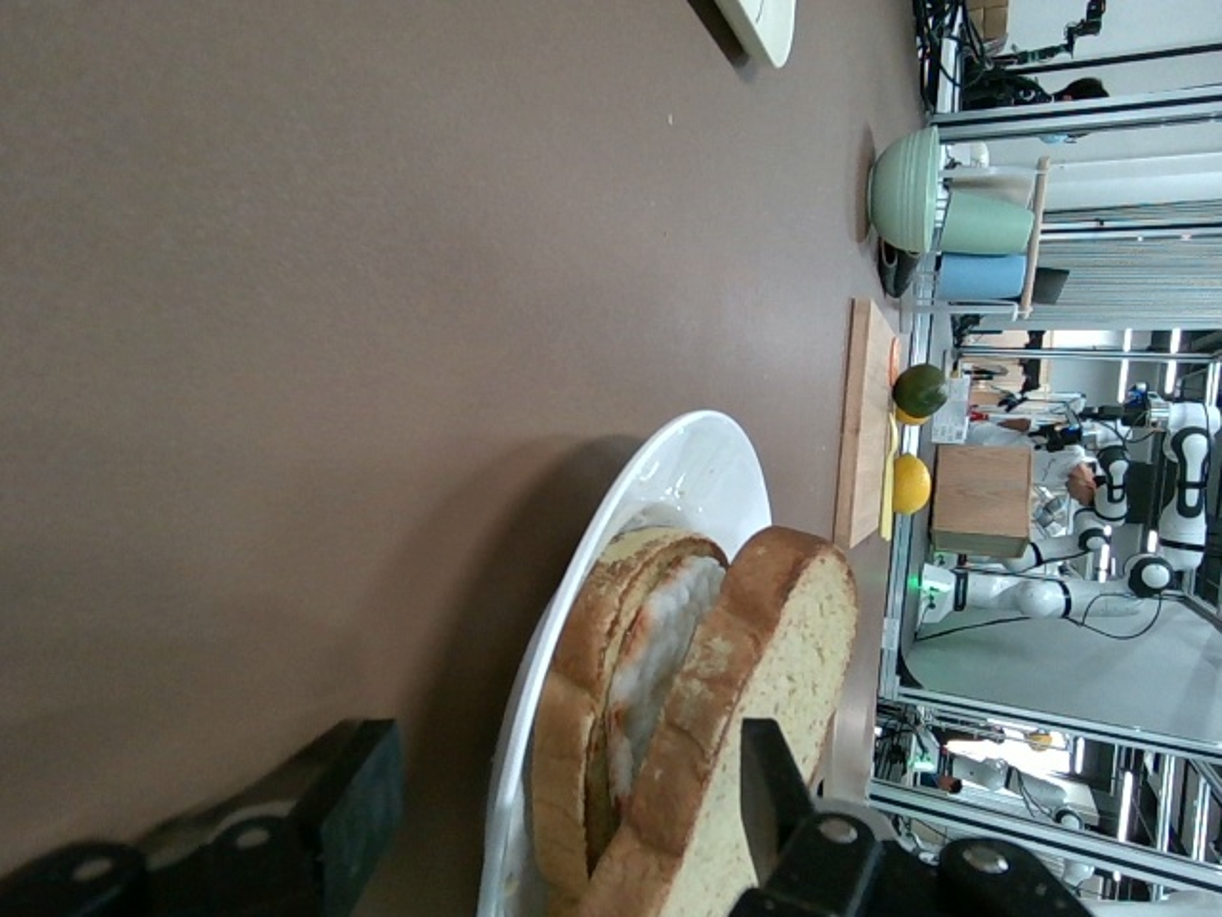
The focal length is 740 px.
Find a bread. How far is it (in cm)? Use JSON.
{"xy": [575, 812], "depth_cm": 19.3}
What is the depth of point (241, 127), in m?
0.12
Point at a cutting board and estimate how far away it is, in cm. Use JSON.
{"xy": [867, 386], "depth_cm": 72.8}
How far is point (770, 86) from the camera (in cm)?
38.8
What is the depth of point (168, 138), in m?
0.10
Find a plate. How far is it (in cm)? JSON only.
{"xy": [694, 478], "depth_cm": 25.7}
